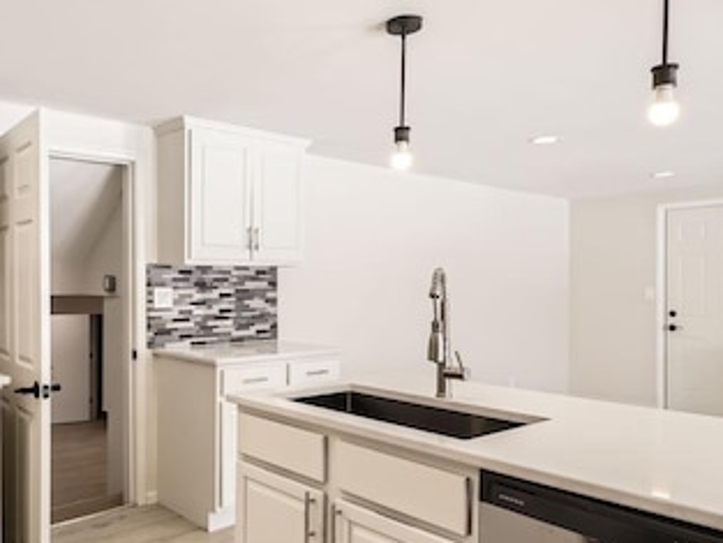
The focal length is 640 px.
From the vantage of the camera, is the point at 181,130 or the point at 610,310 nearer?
the point at 181,130

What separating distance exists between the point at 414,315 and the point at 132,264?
2.62 meters

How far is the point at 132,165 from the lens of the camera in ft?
11.7

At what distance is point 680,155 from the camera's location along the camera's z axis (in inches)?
203

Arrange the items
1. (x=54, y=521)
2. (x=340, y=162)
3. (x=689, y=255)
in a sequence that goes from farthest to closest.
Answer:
(x=689, y=255) → (x=340, y=162) → (x=54, y=521)

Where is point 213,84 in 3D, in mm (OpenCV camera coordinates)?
(-714, -881, 2979)

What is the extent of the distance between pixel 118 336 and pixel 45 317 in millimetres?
1504

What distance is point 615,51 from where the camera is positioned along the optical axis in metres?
2.86

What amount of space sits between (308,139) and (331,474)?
2759 mm

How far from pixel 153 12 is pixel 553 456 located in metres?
1.88

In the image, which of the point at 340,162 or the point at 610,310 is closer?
the point at 340,162

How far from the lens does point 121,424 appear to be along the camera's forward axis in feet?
12.0

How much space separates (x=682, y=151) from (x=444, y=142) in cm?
175

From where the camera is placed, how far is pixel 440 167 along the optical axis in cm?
540

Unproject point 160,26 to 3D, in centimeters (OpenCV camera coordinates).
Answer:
(-75, -90, 230)

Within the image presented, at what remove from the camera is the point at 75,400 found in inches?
209

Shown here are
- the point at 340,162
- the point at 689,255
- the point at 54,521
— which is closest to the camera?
the point at 54,521

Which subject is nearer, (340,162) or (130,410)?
(130,410)

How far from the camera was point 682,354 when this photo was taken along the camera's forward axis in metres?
6.66

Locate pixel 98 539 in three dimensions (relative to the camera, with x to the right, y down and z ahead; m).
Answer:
(-1.36, 1.39, 3.03)

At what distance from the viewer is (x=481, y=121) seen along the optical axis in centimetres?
394

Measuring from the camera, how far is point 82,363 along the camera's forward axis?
17.6 ft

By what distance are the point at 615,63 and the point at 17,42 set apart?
248 cm
